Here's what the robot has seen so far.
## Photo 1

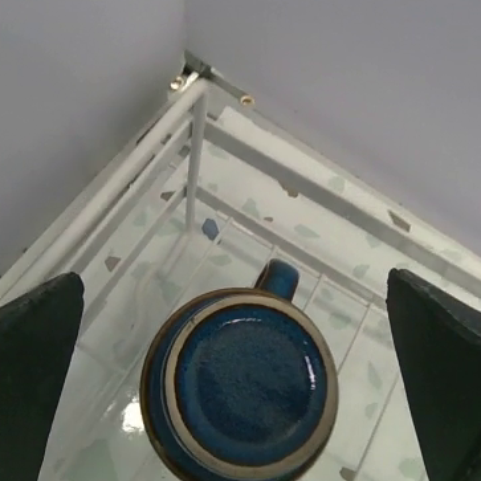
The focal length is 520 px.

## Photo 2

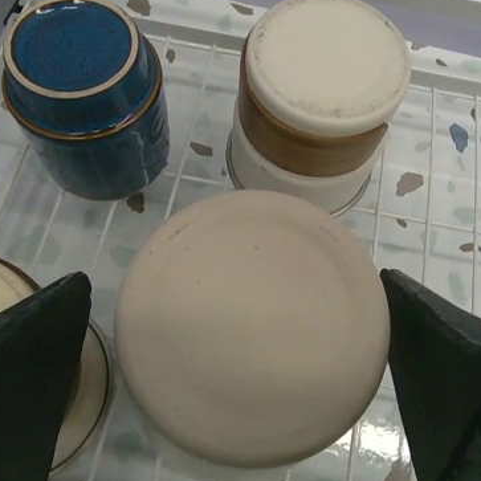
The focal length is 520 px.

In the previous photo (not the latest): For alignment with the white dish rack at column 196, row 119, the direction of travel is left.
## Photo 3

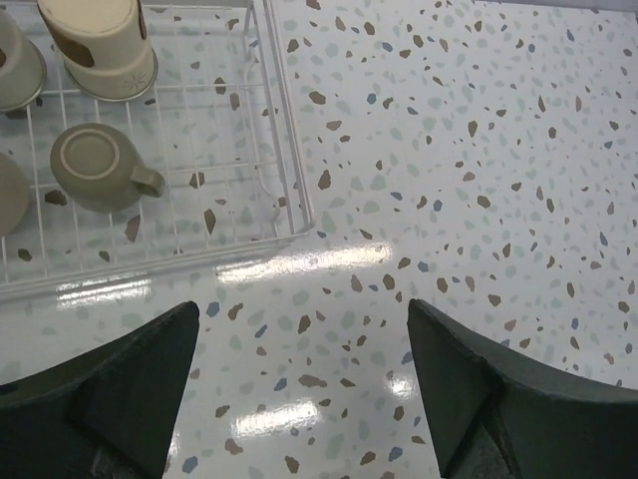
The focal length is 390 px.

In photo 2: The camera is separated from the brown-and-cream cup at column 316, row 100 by 18.9 cm.
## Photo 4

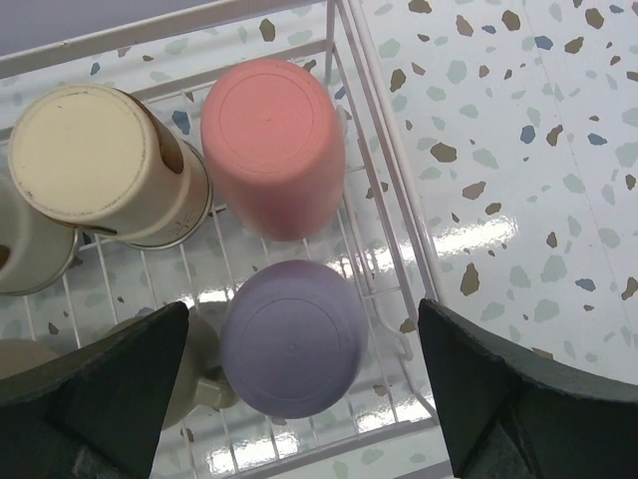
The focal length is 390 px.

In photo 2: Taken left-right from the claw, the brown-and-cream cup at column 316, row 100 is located 2.8 cm right.
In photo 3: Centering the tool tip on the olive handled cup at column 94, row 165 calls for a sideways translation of 16.4 cm left.
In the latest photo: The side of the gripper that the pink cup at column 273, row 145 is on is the left.
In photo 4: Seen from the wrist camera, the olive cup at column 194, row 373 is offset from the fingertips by 5.9 cm left.
